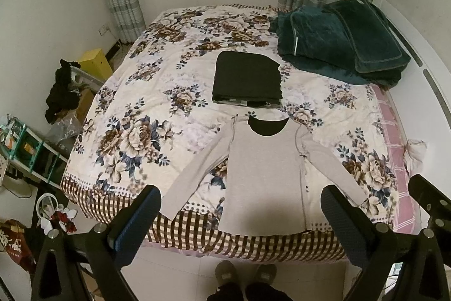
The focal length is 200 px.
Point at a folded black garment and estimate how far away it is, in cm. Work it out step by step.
Location: (247, 79)
Edges: (214, 75), (280, 83)
Size in pixels = sqrt((280 - 214)**2 + (83 - 75)**2) = 66 px
Physical size ~ 29.5 cm
Distance = focal length * physical size / size in pixels = 200 * 29.5 / 66 = 89.4 cm
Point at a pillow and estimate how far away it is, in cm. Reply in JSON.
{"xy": [340, 41], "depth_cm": 92.8}
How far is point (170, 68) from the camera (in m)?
1.020
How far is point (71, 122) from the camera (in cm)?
112.6
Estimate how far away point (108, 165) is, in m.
0.730
